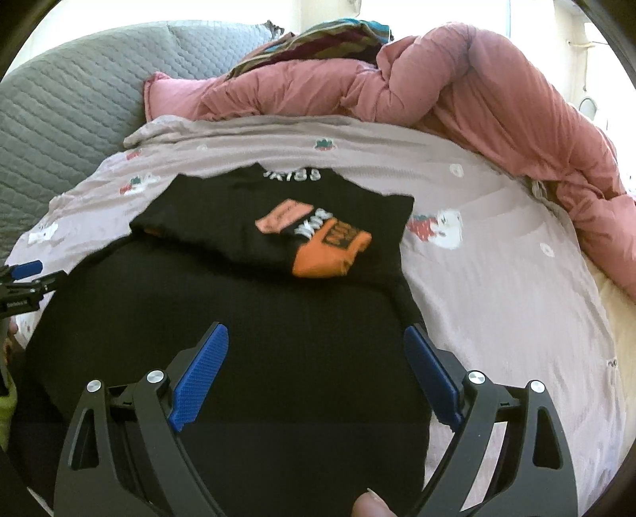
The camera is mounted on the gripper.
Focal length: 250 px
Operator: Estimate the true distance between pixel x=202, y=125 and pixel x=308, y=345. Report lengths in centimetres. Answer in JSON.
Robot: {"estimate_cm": 70.3}
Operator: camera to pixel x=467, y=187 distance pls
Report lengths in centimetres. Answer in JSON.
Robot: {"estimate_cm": 37.6}
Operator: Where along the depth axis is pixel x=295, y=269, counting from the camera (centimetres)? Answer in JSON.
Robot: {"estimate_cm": 22.2}
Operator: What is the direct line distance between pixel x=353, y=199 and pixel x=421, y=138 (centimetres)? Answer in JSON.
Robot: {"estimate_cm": 31.3}
